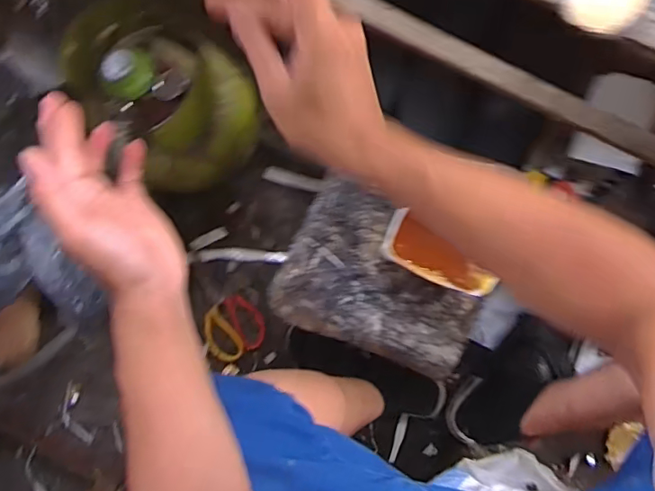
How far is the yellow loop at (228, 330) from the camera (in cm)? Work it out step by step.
Edges: (204, 314), (238, 359)
Physical span ≈ 9.8 cm
Span in pixels = √((238 − 204)² + (359 − 314)²) = 56 px
Focal length ≈ 530 px
Distance = focal length × physical span / span in pixels = 530 × 9.8 / 56 = 92.8 cm
